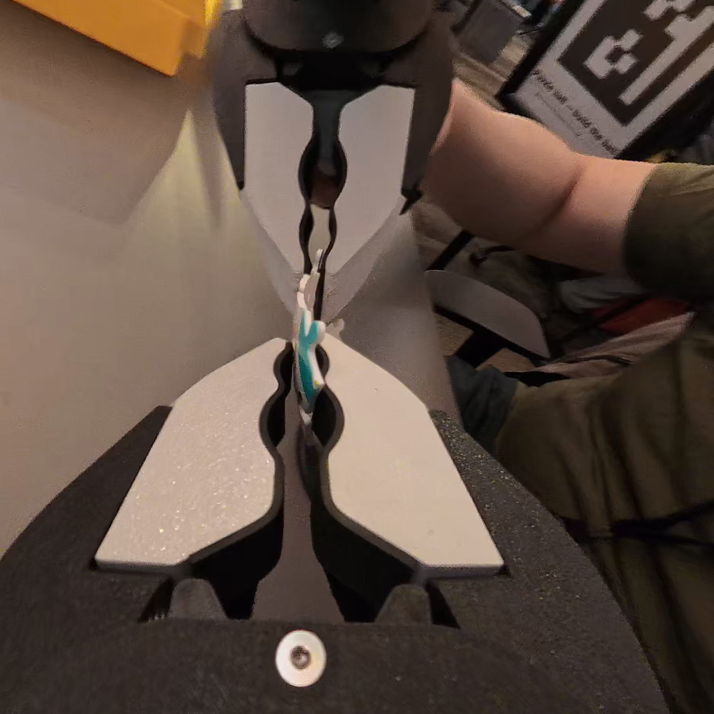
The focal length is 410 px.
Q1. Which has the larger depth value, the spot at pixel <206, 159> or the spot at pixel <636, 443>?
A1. The spot at pixel <636, 443> is further away.

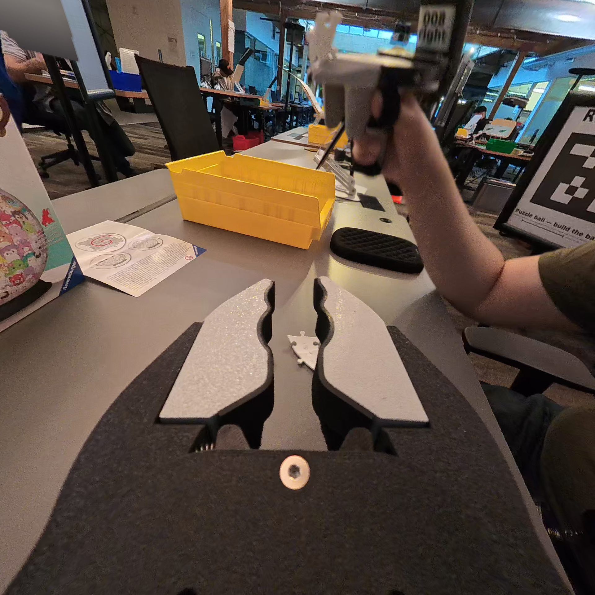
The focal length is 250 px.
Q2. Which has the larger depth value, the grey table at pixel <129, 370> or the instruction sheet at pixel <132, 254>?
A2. The instruction sheet is further away.

